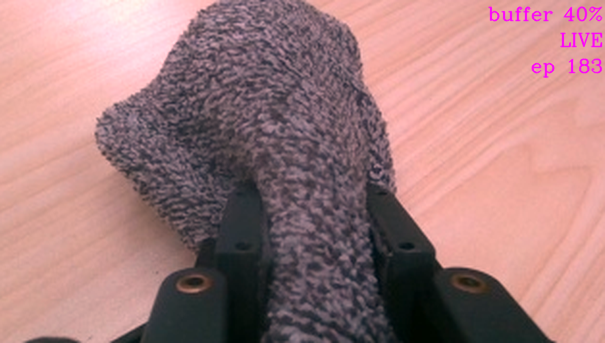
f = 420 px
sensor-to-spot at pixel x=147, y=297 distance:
4.8 inches
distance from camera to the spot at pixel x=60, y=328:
4.5 inches
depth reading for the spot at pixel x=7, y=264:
4.8 inches
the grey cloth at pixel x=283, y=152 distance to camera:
3.4 inches
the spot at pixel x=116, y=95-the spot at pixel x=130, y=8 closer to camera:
the spot at pixel x=116, y=95
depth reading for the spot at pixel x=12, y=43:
6.7 inches
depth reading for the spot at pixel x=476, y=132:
7.0 inches
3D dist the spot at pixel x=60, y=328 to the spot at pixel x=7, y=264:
1.1 inches
